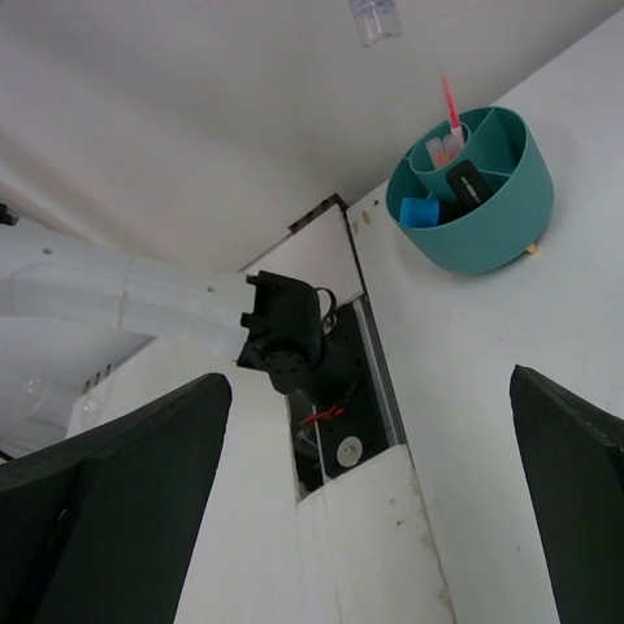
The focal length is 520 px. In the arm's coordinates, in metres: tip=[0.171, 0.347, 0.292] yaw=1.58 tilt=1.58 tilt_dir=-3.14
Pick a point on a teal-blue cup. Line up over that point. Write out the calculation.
Teal-blue cup: at (495, 233)
Going straight down, the gripper lands at: (610, 579)
Offset right in the image ≈ -0.005 m
Offset up in the image ≈ 0.265 m
Image right, in the arm's axes = (cos(yaw), sin(yaw)) = (cos(1.58), sin(1.58)) = (-0.009, 1.000)
Image up, in the arm's axes = (-sin(yaw), cos(yaw)) = (-1.000, -0.009)
Move = offset right × image right + offset up × image up = -0.005 × (-0.009, 1.000) + 0.265 × (-1.000, -0.009) = (-0.265, -0.007) m
Goal = tip + move = (0.171, 0.347) + (-0.265, -0.007) = (-0.094, 0.340) m
Distance to move = √((-0.265)² + (-0.007)²) = 0.265 m
Lined up already (within 0.02 m)? 0.265 ≥ 0.02, so no
